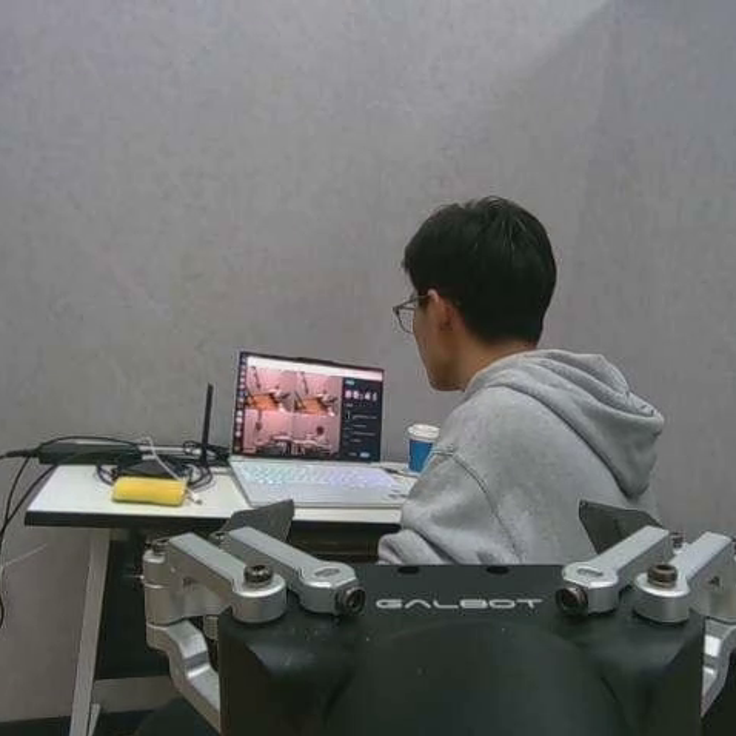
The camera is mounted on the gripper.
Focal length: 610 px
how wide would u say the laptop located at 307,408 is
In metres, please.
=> Maybe 0.34 m.
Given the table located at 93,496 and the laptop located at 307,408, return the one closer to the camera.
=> The table is closer to the camera.
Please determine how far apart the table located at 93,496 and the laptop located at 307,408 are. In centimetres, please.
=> Around 48 cm, point to point.
